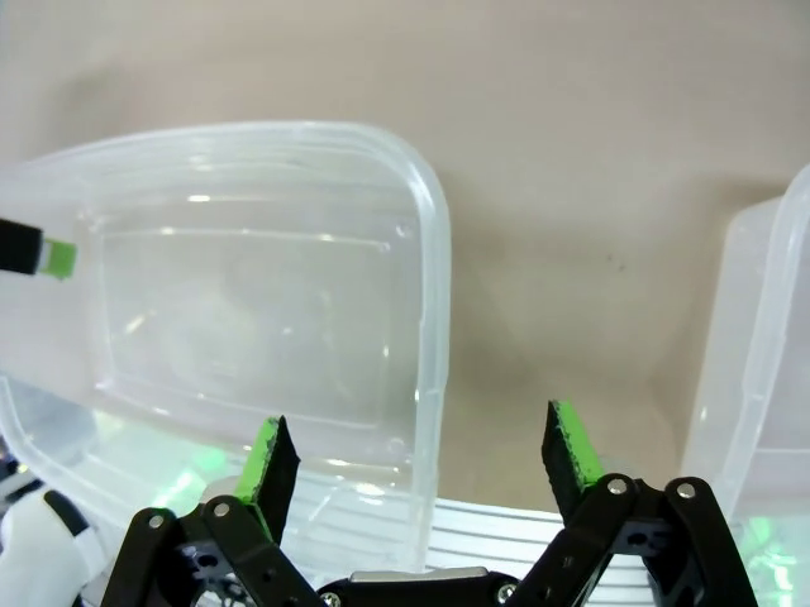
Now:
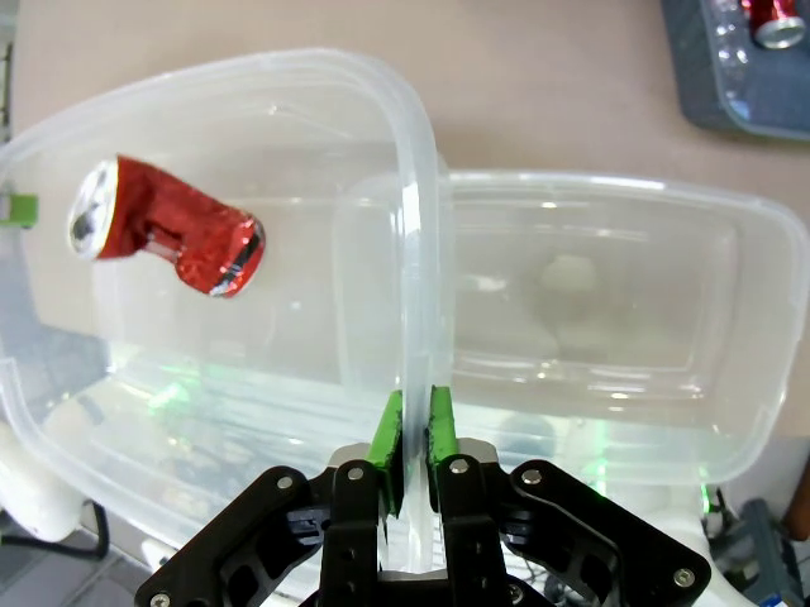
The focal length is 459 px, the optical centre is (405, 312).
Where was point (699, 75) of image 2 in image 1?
out of view
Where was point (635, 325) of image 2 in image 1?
out of view
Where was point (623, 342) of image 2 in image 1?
out of view
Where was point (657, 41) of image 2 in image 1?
out of view
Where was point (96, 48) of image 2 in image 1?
out of view
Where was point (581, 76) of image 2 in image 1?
out of view
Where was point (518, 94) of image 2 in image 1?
out of view
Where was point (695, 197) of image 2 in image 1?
out of view
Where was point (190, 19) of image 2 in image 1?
out of view
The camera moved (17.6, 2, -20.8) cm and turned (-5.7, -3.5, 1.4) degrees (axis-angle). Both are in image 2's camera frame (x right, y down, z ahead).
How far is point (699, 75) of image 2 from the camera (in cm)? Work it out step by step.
In image 1: out of view, so can't triangulate
Depth ≈ 22.4 cm
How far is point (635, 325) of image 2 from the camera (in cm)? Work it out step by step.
In image 1: out of view, so can't triangulate
Depth ≈ 36.0 cm
